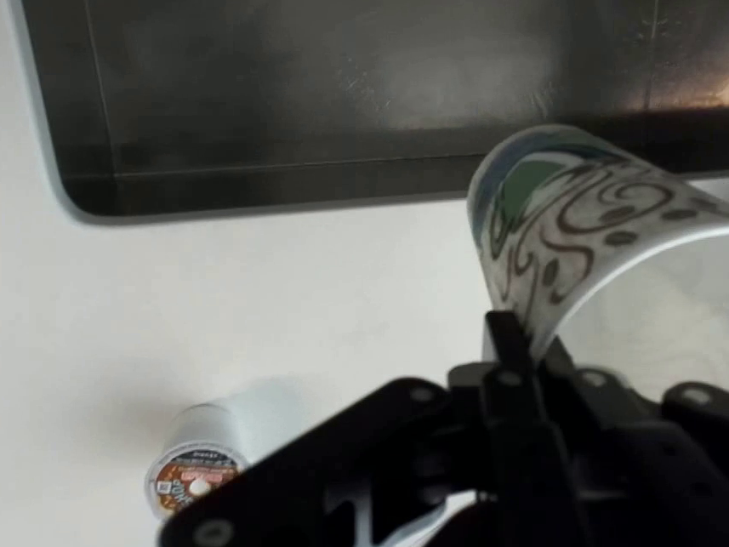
Am I right that point (264,476) is closer to the camera than point (169,422), or not?
=> yes
Verify: point (281,37) has smaller depth from the camera than point (51,544).
=> yes
Give the depth of point (177,276) relative to the camera. Give it in cm.
=> Maybe 31.5 cm.
